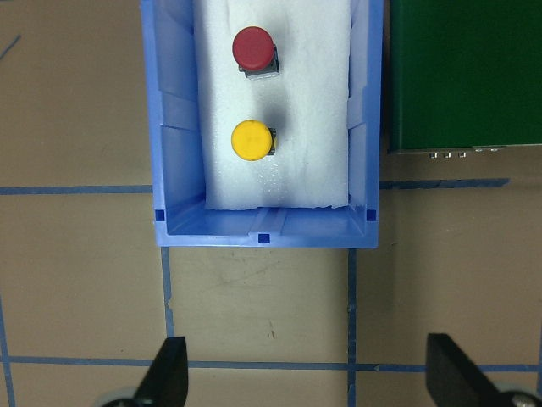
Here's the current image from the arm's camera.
[request] How far forward along the gripper's pointing direction does the red button at pixel 252,42 sit relative to the gripper's fingertips? Use a full sentence.
[reply] Moving straight along its axis, the tool tip reaches the level of the red button at pixel 252,42 after 218 mm.
[request] How far forward along the gripper's pointing direction does the yellow button at pixel 251,136 sit relative to the gripper's fingertips? Use a full sentence.
[reply] Moving straight along its axis, the tool tip reaches the level of the yellow button at pixel 251,136 after 220 mm.
[request] Across and up/down, how far is the red button at pixel 252,42 from where the TCP is pointing? Use a full sentence.
[reply] You point straight at the red button at pixel 252,42 after moving 33 mm left and 181 mm up.
[request] Compute the x-y correction (tool frame, no approach) needed to point the gripper at the yellow button at pixel 251,136. Use a full sentence.
[reply] Before approaching the yellow button at pixel 251,136, the arm must first move 35 mm left and 98 mm up.
